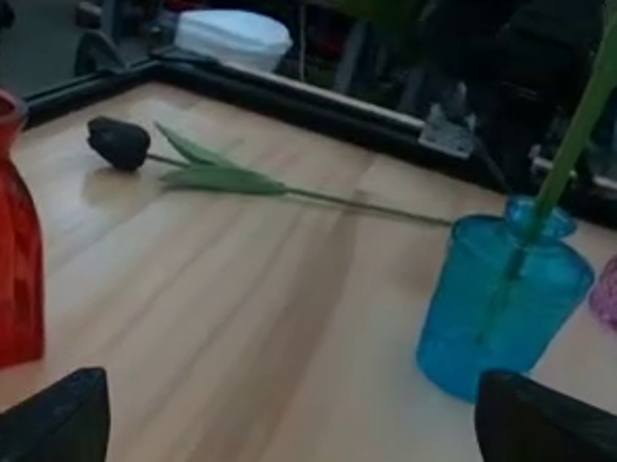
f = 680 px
Is the spot at x=354, y=67 less than 180 centimetres away from where the picture was taken?
no
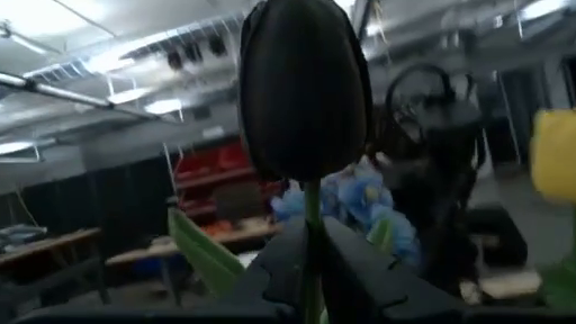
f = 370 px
Is the spot at x=219, y=25 less than 200 centimetres away from where the picture was taken?
no
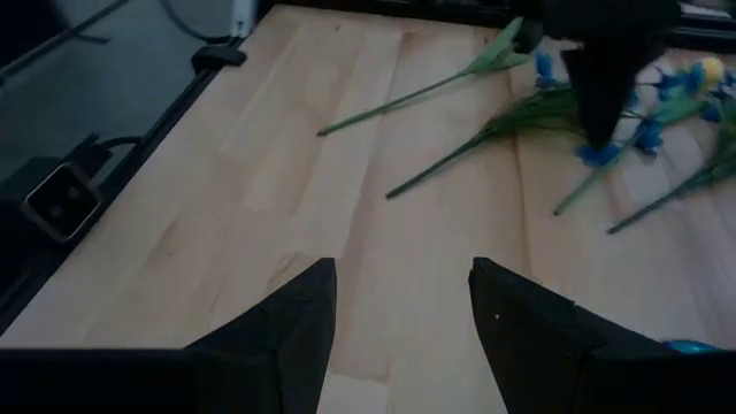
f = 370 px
Is the spot at x=370, y=51 less than 26 centimetres away from where the picture was taken?
no
